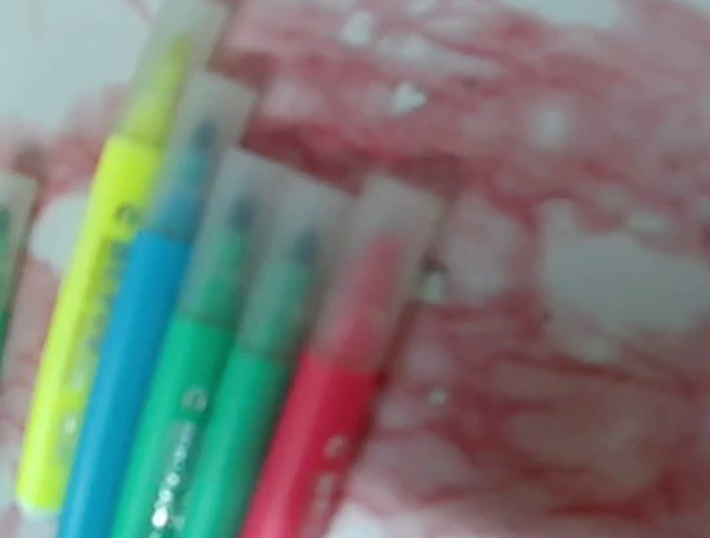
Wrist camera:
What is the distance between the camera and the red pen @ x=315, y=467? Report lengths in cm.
Roughly 13.1cm

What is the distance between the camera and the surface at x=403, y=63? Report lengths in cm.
Roughly 13.9cm

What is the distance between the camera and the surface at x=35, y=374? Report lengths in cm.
Roughly 16.8cm

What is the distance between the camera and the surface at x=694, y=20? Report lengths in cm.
Roughly 12.0cm

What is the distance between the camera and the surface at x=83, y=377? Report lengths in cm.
Roughly 14.9cm

